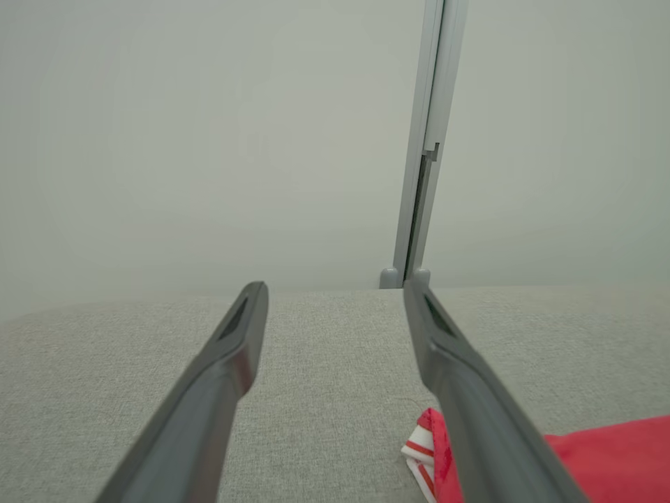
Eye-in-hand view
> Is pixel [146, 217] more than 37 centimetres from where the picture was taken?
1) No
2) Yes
2
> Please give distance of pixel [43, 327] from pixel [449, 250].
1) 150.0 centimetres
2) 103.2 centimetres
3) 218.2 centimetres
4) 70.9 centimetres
4
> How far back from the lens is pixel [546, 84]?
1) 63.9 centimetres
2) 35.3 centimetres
1
